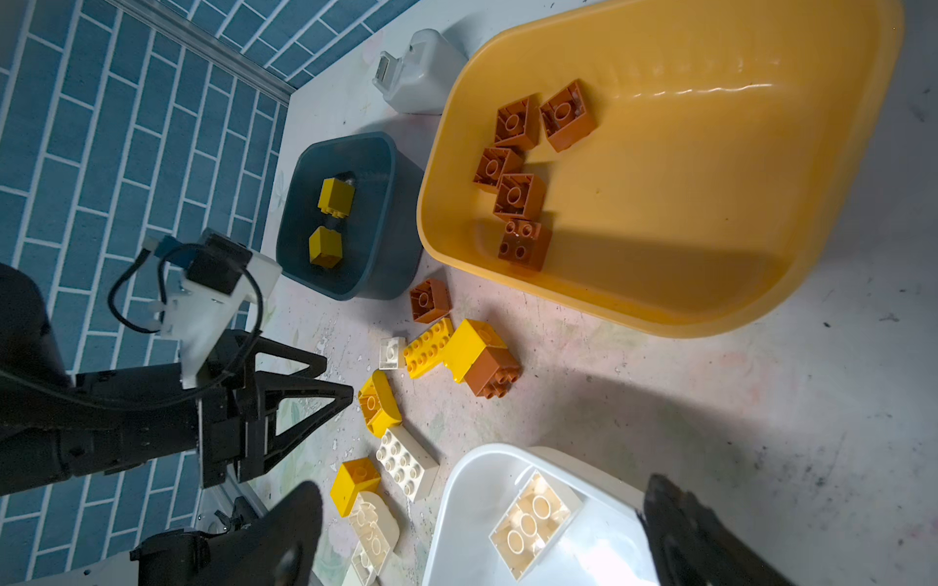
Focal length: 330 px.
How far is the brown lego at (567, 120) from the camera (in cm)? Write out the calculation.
Physical size ~ 3.8 cm
Edges: (556, 94), (576, 141)
Apparent size = sqrt((576 - 556)**2 + (141 - 94)**2) = 51 px
Distance = focal length * physical size / apparent size = 330 * 3.8 / 51 = 24.6 cm
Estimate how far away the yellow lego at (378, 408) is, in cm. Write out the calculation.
Physical size ~ 5.3 cm
Edges: (368, 380), (386, 429)
Apparent size = sqrt((386 - 368)**2 + (429 - 380)**2) = 52 px
Distance = focal length * physical size / apparent size = 330 * 5.3 / 52 = 33.6 cm
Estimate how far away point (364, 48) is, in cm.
52.5
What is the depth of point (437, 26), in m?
0.412
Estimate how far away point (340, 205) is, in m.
0.457
